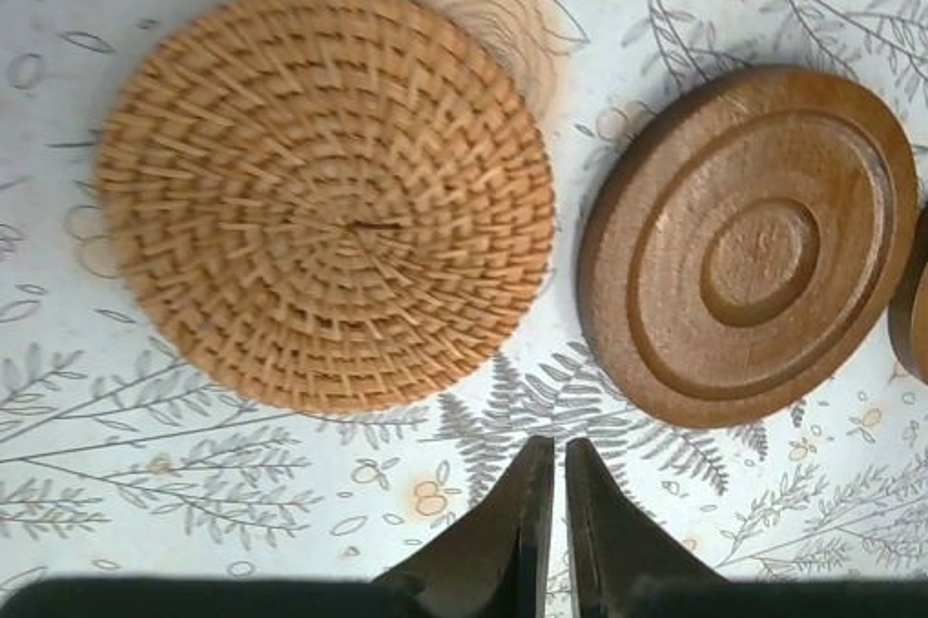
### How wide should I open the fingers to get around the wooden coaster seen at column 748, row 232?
Probably around 10.5 centimeters.

